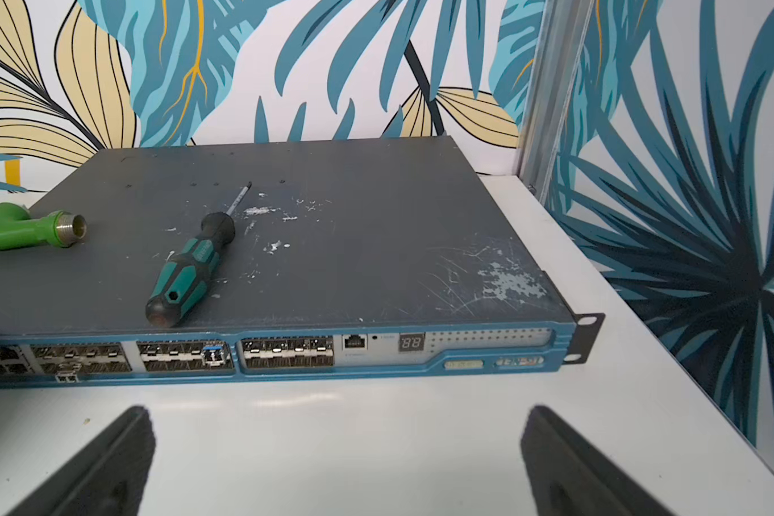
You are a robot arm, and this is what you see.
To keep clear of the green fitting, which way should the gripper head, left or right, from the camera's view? right
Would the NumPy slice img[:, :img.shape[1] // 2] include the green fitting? yes
